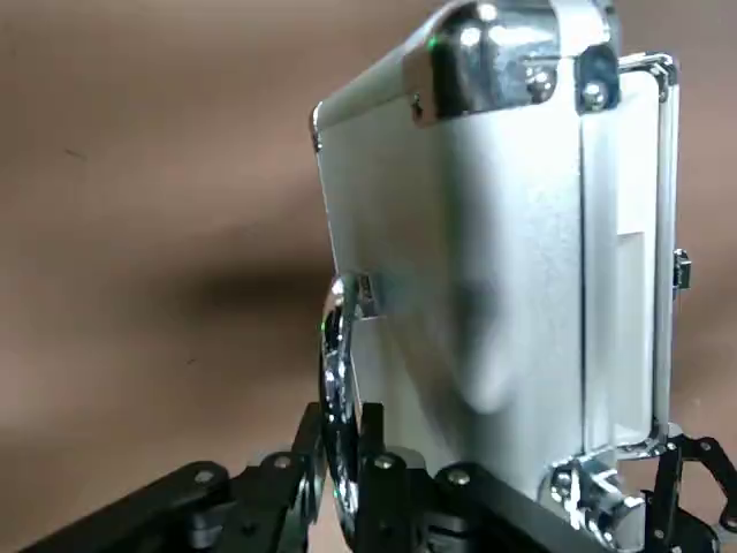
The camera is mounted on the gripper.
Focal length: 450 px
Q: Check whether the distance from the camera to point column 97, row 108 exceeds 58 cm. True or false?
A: false
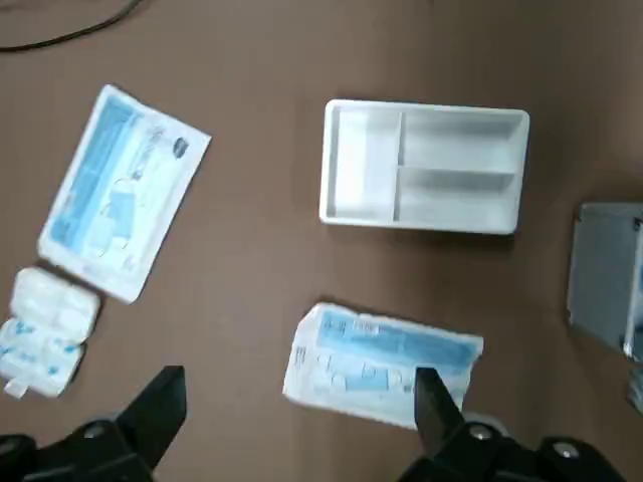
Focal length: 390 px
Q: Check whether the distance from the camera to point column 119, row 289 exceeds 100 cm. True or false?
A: false
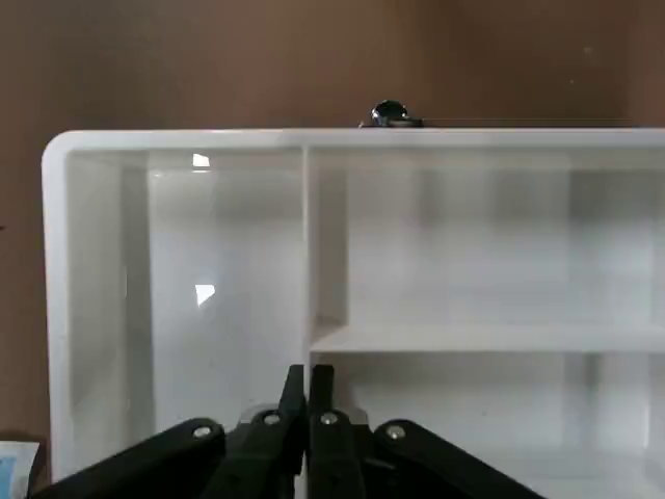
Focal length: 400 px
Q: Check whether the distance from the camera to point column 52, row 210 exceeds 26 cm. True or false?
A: false
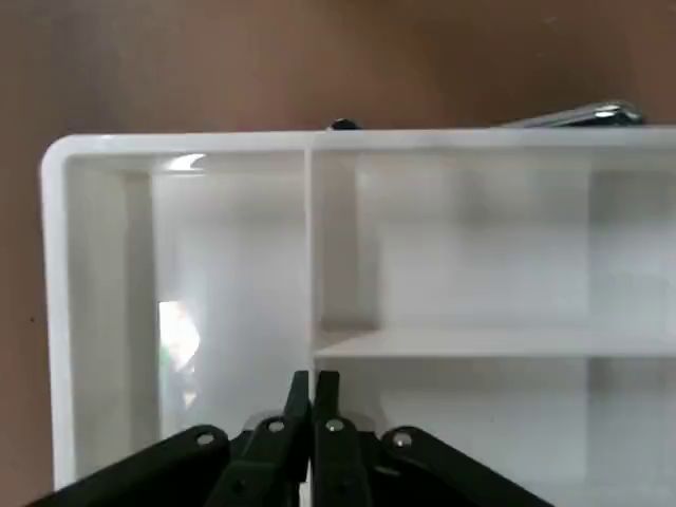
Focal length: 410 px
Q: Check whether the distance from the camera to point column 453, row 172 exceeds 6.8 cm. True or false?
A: true
